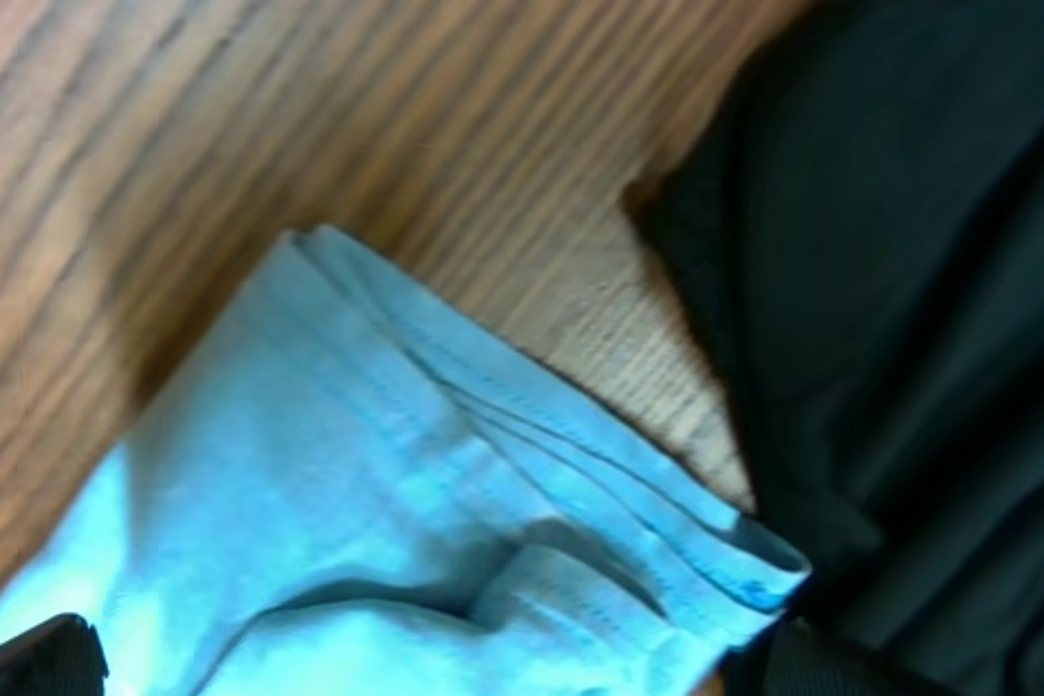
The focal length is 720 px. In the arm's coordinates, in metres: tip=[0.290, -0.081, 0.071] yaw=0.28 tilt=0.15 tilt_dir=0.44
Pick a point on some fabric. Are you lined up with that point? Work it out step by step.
Fabric: at (412, 584)
Going straight down, the gripper lands at: (388, 420)
Error right in the image ≈ 0.004 m
Error up in the image ≈ -0.043 m
Image right, in the arm's axes = (cos(yaw), sin(yaw)) = (cos(0.28), sin(0.28)) = (0.961, 0.276)
Image up, in the arm's axes = (-sin(yaw), cos(yaw)) = (-0.276, 0.961)
Move = error right × image right + error up × image up = 0.004 × (0.961, 0.276) + (-0.043) × (-0.276, 0.961) = (0.016, -0.040) m
New position = tip + move = (0.290, -0.081) + (0.016, -0.040) = (0.306, -0.121) m
Length of the move = √(0.016² + (-0.040)²) = 0.043 m
Lined up (within 0.02 m)? 0.043 ≥ 0.02, so no
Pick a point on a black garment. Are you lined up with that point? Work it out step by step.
Black garment: at (893, 223)
Going straight down, the gripper lands at: (388, 420)
Error right in the image ≈ 0.095 m
Error up in the image ≈ 0.045 m
Image right, in the arm's axes = (cos(yaw), sin(yaw)) = (cos(0.28), sin(0.28)) = (0.961, 0.276)
Image up, in the arm's axes = (-sin(yaw), cos(yaw)) = (-0.276, 0.961)
Move = error right × image right + error up × image up = 0.095 × (0.961, 0.276) + 0.045 × (-0.276, 0.961) = (0.079, 0.069) m
New position = tip + move = (0.290, -0.081) + (0.079, 0.069) = (0.369, -0.012) m
Length of the move = √(0.079² + 0.069²) = 0.105 m
Lined up (within 0.02 m)? 0.105 ≥ 0.02, so no
